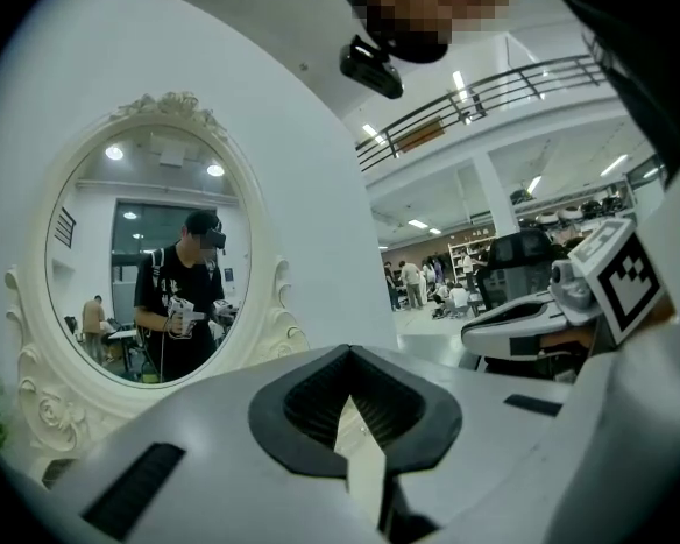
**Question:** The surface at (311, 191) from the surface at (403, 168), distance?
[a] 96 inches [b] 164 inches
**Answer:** [a] 96 inches

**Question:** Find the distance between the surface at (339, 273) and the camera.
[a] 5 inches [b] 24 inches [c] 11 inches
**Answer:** [b] 24 inches

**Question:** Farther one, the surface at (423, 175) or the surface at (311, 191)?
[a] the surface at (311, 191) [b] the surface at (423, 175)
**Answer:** [b] the surface at (423, 175)

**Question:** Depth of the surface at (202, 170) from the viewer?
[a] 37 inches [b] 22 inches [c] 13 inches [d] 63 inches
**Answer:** [c] 13 inches

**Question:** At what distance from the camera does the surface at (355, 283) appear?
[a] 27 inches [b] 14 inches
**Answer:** [a] 27 inches

